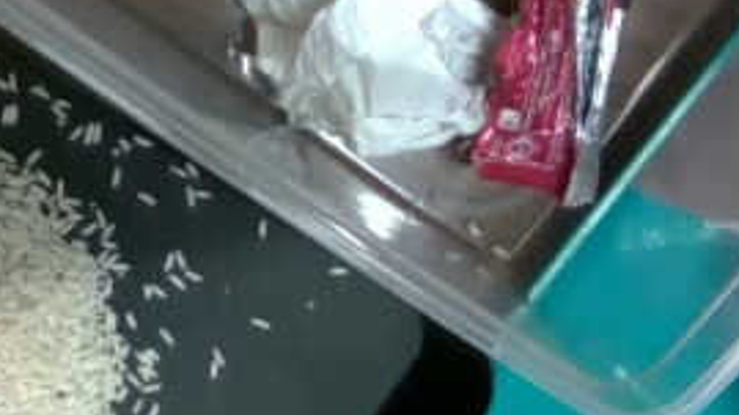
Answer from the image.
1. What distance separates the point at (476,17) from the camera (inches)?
Approximately 10.9 inches.
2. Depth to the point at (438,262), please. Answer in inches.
Approximately 11.5 inches.
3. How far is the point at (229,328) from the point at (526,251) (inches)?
Approximately 4.0 inches.
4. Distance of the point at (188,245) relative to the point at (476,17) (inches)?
Approximately 4.6 inches.
